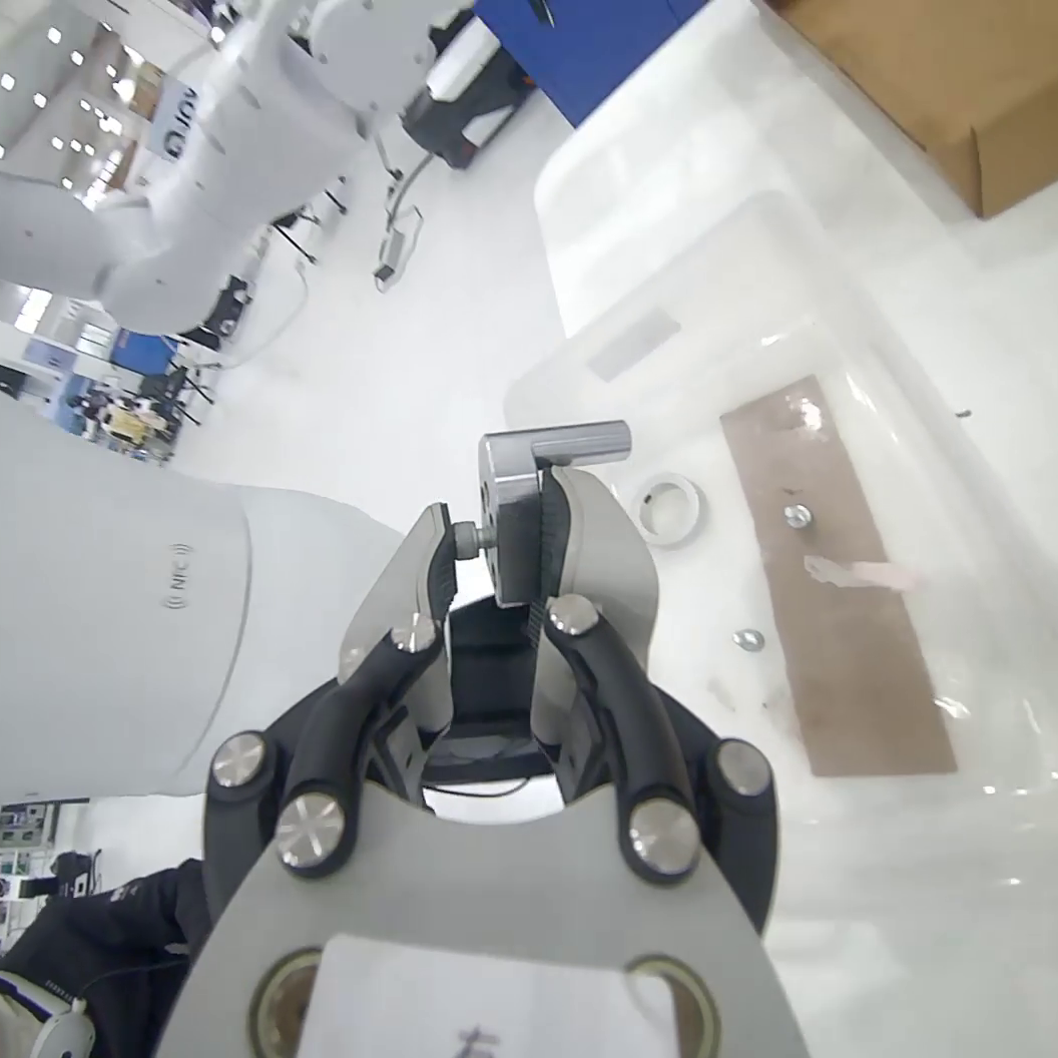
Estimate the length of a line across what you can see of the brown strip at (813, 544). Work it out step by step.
True span ≈ 21.4 cm
Opposite edges: (766, 395), (886, 775)
Span in the image = sqrt((886 - 766)^2 + (775 - 395)^2) = 398 px
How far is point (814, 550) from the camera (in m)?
0.26
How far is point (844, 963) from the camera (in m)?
0.21
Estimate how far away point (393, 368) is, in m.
2.10
